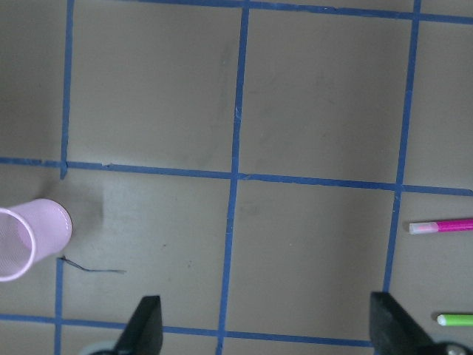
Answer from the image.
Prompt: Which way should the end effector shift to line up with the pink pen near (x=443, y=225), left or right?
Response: right

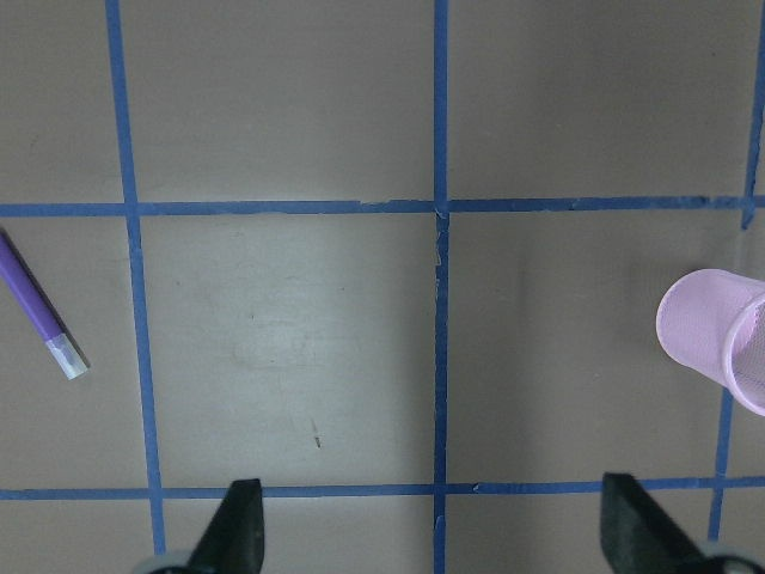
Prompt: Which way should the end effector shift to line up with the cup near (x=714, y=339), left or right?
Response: right

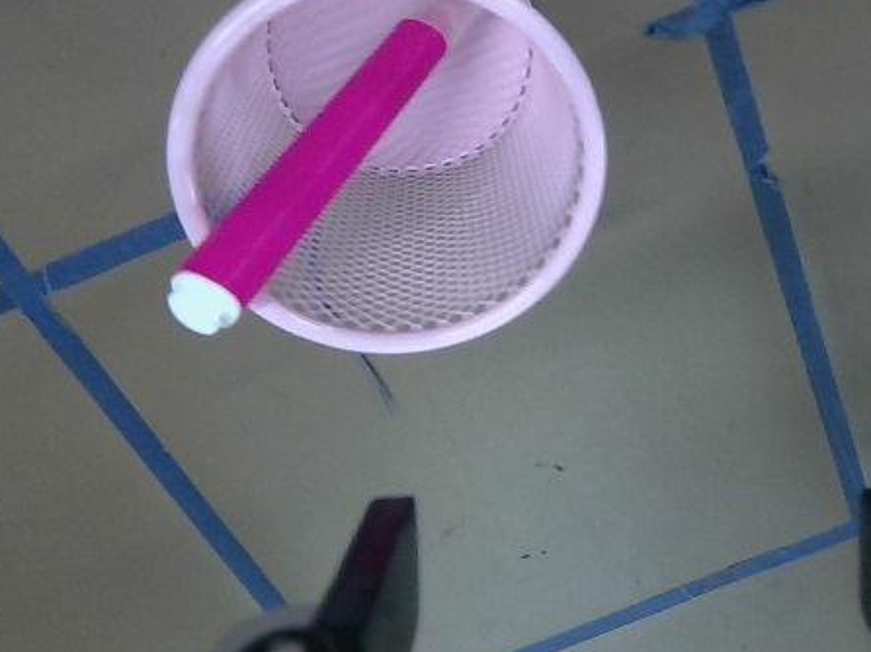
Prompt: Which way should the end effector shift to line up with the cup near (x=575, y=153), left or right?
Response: left

